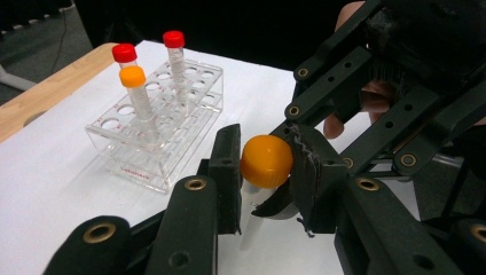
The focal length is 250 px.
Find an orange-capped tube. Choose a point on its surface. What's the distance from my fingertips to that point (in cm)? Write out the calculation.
Where the fingertips would meet: pixel (264, 154), depth: about 11.4 cm
Orange-capped tube: pixel (267, 160), depth: about 8.8 cm
Ahead = object depth - fingertip depth = 8.8 - 11.4 = -2.6 cm
Right of the fingertips: about -0.1 cm
Down from the fingertips: about 0.1 cm
Total distance = sqrt(ahead^2 + right^2 + down^2) = sqrt((-2.6)^2 + (-0.1)^2 + 0.1^2) = 2.6 cm
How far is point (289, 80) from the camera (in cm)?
43.8
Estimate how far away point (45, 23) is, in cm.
190.7
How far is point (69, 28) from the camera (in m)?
1.879
